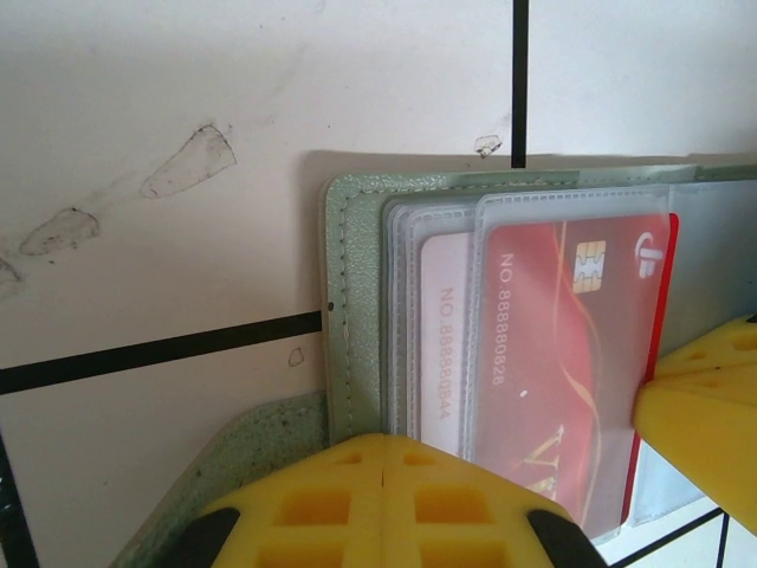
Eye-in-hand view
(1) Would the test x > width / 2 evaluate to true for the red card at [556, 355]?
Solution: yes
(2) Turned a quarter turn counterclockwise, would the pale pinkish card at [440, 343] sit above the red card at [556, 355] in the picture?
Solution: no
